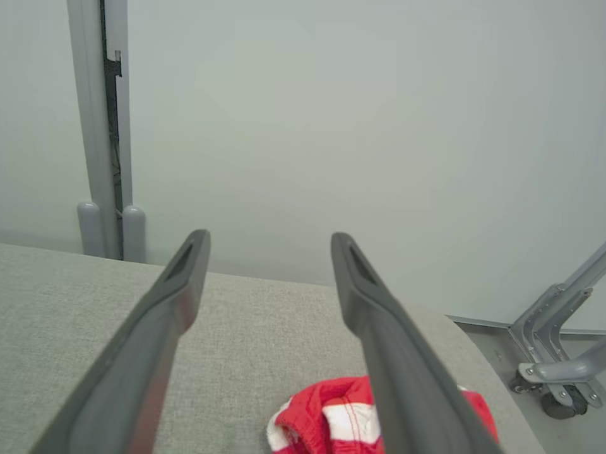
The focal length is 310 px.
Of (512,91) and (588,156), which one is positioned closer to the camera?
(512,91)

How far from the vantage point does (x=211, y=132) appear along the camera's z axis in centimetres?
47.5

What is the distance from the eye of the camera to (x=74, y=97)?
410 millimetres

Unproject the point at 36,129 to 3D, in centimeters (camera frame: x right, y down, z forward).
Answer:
(-40.4, -14.9, 42.2)

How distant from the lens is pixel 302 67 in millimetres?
439

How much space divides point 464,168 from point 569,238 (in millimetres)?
341

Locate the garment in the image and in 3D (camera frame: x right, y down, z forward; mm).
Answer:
(326,419), at (14, 119, 192)

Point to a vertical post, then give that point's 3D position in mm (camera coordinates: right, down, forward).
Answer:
(103,125), at (-311, -159, 451)

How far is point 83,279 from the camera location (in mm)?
271

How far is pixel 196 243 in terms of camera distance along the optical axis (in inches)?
3.68

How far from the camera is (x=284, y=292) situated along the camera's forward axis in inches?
12.97

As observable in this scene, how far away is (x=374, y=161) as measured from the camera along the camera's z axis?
54.0cm

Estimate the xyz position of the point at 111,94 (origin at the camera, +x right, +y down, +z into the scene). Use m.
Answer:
(-0.286, -0.199, 0.431)

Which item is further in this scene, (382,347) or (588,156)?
(588,156)

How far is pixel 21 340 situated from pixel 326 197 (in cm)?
46.3

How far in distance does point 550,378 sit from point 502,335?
161 mm

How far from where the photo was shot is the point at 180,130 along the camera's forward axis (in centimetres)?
46.7

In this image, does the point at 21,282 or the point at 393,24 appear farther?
the point at 393,24

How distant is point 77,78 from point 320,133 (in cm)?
36.4
